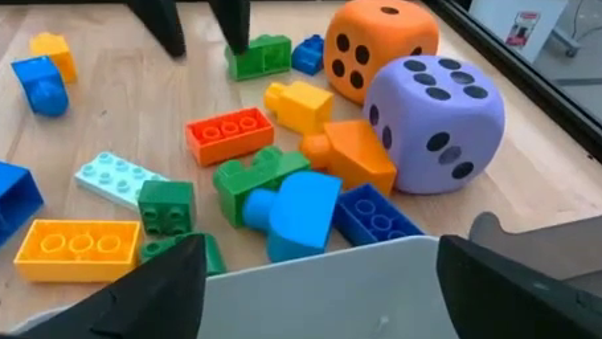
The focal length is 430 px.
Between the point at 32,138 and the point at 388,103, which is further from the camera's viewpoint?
the point at 32,138

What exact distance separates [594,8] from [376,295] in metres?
3.850

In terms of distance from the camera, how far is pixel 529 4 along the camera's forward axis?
188.4 centimetres

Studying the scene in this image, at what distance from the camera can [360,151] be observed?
0.317 m

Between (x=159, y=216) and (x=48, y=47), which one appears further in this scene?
(x=48, y=47)

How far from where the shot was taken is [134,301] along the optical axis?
2.68 inches

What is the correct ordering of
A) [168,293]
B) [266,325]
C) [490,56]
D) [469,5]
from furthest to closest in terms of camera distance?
[469,5], [490,56], [266,325], [168,293]

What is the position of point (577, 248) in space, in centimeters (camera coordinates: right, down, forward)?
(16.6, 4.8, 26.1)

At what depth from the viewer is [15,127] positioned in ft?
1.142

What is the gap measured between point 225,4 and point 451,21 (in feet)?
1.278

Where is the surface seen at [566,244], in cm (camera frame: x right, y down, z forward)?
(15.6, 4.4, 25.4)

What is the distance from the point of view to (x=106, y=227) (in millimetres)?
254

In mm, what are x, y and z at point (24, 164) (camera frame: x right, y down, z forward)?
(-212, -4, 316)

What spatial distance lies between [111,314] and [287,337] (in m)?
0.160

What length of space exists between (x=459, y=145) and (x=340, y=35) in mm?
162

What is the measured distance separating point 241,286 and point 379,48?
0.264m

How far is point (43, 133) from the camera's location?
0.346 metres

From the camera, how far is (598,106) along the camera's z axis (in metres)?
2.174

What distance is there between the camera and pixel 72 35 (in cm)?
47.5

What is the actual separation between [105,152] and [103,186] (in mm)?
33

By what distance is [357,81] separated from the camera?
0.409 metres

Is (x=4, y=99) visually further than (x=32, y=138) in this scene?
Yes

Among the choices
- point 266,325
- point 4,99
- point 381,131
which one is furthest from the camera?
point 4,99
